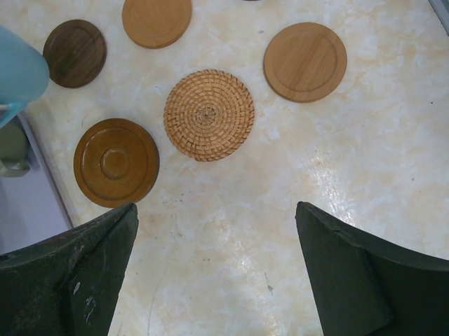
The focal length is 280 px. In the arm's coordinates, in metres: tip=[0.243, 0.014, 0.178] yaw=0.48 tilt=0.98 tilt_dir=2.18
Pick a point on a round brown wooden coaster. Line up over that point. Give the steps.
Round brown wooden coaster: pixel (306, 59)
Spot straight below the gripper: (247, 201)
Gap right in the picture: about 0.067 m
Gap up in the picture: about 0.158 m
Picture right, in the arm's axes = (cos(yaw), sin(yaw)) = (cos(0.48), sin(0.48)) = (0.887, 0.462)
Picture up, in the arm's axes = (-sin(yaw), cos(yaw)) = (-0.462, 0.887)
Move = gap right * picture right + gap up * picture up = 0.067 * (0.887, 0.462) + 0.158 * (-0.462, 0.887) = (-0.014, 0.171) m
Goal = tip + move = (0.243, 0.014) + (-0.014, 0.171) = (0.229, 0.185) m
Length of the move = sqrt((-0.014)^2 + 0.171^2) = 0.172 m
Lined up to begin with (within 0.02 m)? 0.172 >= 0.02, so no
